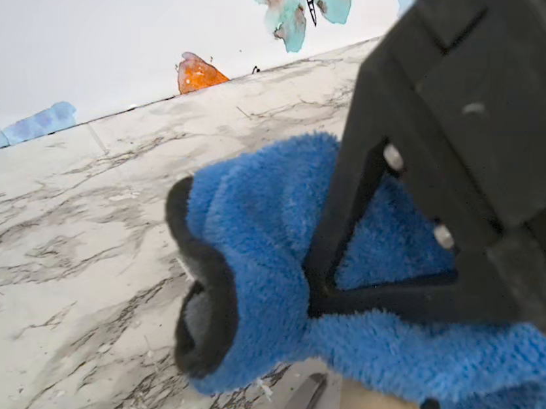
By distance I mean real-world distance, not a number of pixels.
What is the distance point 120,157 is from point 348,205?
33.3cm

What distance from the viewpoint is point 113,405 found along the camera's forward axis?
230mm

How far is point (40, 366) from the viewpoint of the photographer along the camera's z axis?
255 millimetres

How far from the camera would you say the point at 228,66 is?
1.795 ft

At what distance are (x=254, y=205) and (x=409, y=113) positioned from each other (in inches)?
2.24

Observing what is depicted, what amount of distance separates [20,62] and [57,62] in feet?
0.091

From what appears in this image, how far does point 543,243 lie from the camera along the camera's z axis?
0.067 meters

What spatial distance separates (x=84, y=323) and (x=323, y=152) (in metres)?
0.205

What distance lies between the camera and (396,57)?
85mm

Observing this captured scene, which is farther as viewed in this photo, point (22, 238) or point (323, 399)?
point (22, 238)

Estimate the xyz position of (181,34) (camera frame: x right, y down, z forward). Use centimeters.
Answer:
(-8.8, -16.3, 51.2)

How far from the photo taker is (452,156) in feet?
0.262

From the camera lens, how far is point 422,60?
0.079 meters

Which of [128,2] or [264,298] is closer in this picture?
[264,298]

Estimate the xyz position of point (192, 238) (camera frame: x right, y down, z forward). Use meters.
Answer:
(-0.022, 0.010, 0.133)

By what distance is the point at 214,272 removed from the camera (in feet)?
0.395

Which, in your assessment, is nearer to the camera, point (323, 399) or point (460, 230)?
point (460, 230)

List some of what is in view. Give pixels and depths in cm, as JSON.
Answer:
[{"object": "fluffy blue rag", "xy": [447, 362], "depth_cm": 9.3}]
